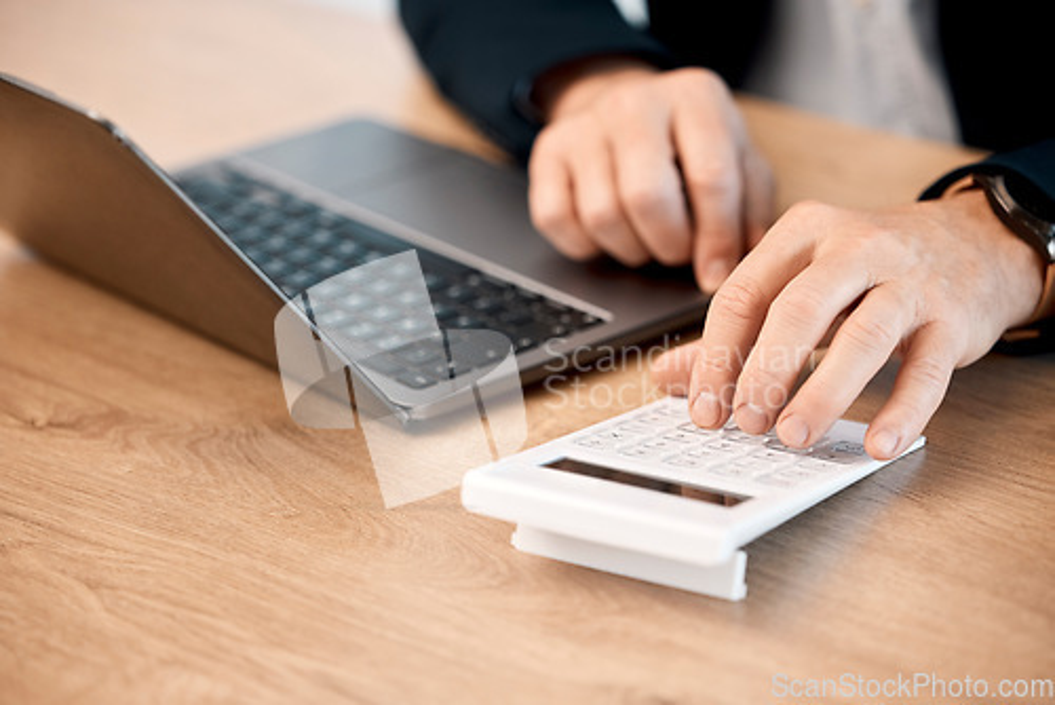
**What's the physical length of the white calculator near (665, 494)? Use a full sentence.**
The maximum extent of the white calculator near (665, 494) is roughly 15.4 cm.

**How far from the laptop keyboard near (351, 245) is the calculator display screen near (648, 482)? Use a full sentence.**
The direct distance between the calculator display screen near (648, 482) and the laptop keyboard near (351, 245) works out to 27.9 cm.

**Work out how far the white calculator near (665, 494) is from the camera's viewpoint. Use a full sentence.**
Relative to the camera, the white calculator near (665, 494) sits at a depth of 61.5 cm.

